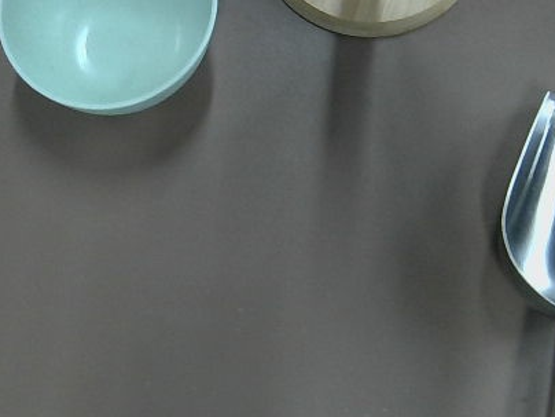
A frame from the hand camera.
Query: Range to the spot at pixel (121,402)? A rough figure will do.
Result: around 38cm
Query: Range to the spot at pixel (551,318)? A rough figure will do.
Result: around 39cm
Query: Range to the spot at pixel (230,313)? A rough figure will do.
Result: around 39cm
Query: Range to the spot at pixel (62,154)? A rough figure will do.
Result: around 41cm
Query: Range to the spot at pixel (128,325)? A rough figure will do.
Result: around 39cm
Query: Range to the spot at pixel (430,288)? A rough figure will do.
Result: around 39cm
